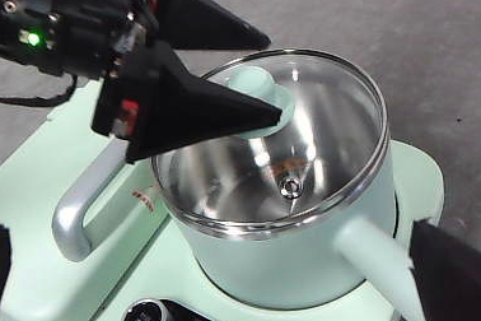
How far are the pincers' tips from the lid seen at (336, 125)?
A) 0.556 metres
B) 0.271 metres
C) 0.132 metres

B

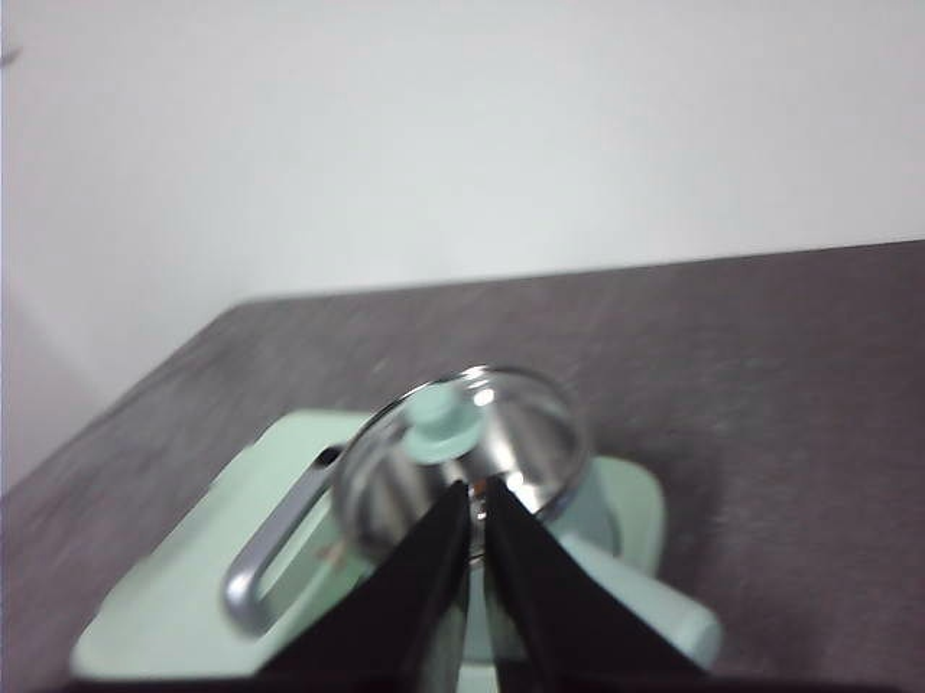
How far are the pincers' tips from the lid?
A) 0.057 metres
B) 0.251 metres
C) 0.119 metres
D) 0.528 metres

B

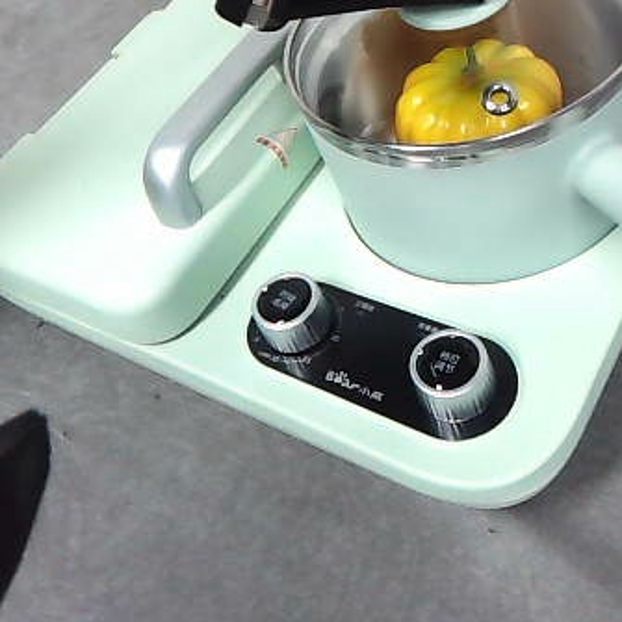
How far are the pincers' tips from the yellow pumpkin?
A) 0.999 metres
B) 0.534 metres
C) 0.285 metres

C

